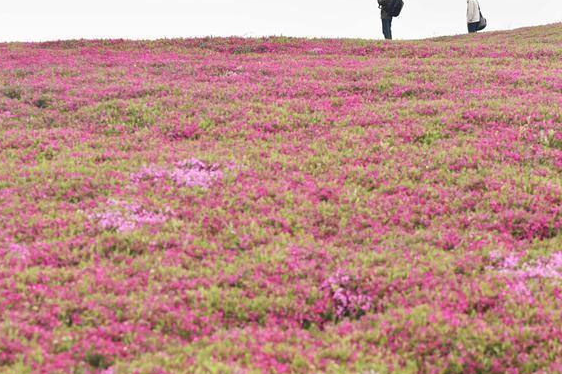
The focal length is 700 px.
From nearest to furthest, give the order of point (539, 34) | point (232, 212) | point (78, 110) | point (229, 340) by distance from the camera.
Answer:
point (229, 340) < point (232, 212) < point (78, 110) < point (539, 34)

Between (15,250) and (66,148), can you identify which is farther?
(66,148)

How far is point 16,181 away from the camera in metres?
16.1

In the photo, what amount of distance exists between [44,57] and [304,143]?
20527 mm

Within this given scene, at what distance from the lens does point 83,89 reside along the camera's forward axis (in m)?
26.2

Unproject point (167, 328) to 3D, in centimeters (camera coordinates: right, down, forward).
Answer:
(-169, 210, 1025)

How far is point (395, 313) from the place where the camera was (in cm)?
1091

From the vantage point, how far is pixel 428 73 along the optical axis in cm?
2905

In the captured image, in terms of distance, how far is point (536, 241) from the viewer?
44.2 feet

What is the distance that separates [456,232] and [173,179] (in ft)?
21.4

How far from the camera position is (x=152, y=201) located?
14854 millimetres

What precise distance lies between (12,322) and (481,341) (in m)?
6.83

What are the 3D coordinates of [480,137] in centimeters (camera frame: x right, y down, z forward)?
(542, -134, 1941)

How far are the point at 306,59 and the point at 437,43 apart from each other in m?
12.1

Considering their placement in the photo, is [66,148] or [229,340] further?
[66,148]

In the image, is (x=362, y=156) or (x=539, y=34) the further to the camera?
(x=539, y=34)

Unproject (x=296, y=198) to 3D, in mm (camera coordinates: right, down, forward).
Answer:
(334, 255, 15422)

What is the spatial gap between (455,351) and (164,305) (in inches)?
172

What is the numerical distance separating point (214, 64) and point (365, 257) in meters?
20.8

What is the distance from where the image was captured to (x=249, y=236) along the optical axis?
529 inches

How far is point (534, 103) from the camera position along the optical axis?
2294 cm

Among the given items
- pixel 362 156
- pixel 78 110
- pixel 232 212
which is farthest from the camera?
pixel 78 110

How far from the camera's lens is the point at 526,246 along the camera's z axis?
13.3 metres
